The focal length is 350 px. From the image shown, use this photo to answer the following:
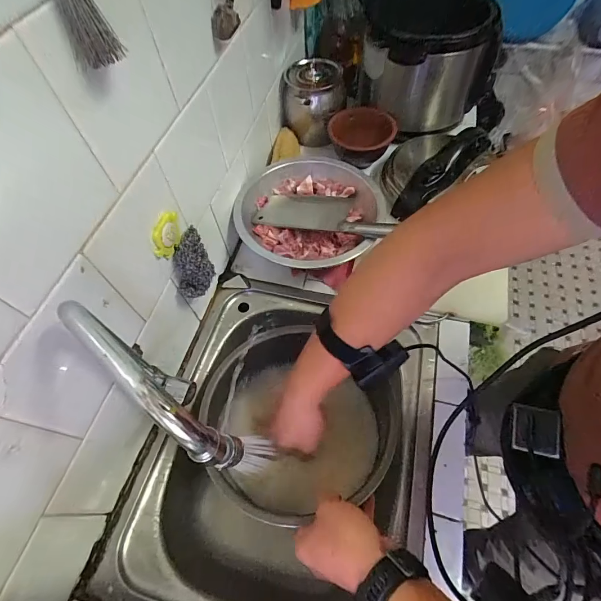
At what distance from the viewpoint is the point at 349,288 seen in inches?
13.05

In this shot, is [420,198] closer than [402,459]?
No

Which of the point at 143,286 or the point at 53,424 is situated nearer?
the point at 53,424

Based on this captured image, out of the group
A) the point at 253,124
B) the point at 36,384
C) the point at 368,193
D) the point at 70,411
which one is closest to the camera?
the point at 36,384

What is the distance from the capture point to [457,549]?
434 millimetres

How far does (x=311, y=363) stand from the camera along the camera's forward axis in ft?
1.312

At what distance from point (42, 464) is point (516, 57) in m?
2.377

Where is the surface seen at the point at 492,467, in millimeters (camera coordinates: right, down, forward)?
(645, 560, 1161)

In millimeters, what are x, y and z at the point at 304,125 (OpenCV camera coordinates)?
(9, -437, 863)

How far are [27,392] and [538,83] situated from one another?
2210 mm

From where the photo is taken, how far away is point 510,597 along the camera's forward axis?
261 millimetres

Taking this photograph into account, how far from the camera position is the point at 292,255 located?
2.185ft

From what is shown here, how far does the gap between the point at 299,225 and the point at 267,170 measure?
0.513 feet

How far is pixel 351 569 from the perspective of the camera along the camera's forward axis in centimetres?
27.9

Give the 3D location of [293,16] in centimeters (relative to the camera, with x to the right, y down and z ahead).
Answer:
(-1.7, -69.7, 85.0)

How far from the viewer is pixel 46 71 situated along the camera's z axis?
0.894ft

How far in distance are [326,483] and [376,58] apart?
0.838 meters

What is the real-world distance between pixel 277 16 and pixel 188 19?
0.390 metres

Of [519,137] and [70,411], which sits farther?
[519,137]

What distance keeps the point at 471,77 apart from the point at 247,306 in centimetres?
73.3

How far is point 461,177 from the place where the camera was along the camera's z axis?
71.2 centimetres

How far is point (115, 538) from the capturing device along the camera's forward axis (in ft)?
1.506

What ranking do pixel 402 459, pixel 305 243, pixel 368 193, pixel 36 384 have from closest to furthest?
pixel 36 384 < pixel 402 459 < pixel 305 243 < pixel 368 193
